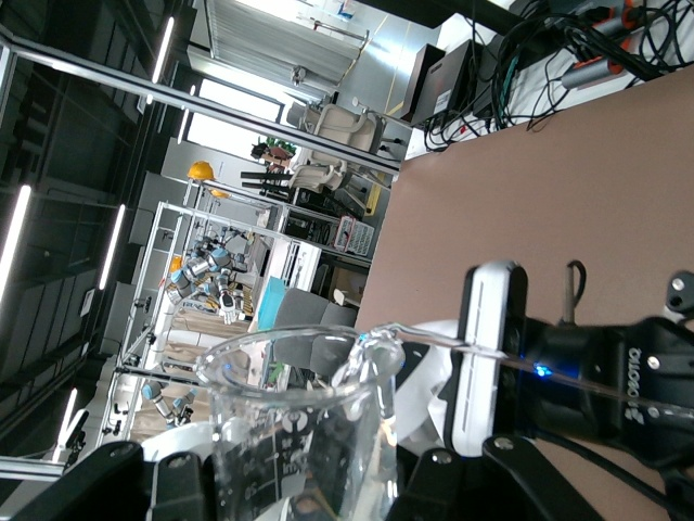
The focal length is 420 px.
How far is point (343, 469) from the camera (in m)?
0.105
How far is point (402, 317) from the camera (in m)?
1.097
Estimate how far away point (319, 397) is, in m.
0.102
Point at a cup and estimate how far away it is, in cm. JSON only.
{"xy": [305, 440], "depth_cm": 10.1}
